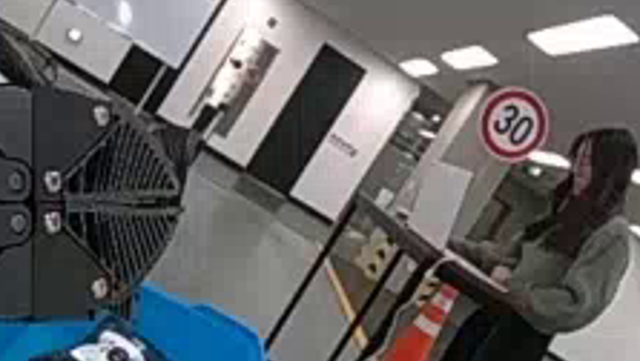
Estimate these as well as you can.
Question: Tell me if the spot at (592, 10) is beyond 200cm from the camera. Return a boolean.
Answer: true

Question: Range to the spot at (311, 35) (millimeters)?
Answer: roughly 6546mm

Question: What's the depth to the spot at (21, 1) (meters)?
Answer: roughly 5.975m

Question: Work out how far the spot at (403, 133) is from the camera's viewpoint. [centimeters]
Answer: roughly 661.8cm

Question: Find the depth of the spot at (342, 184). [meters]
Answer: roughly 6.602m

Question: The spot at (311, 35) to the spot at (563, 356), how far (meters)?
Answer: roughly 4.140m

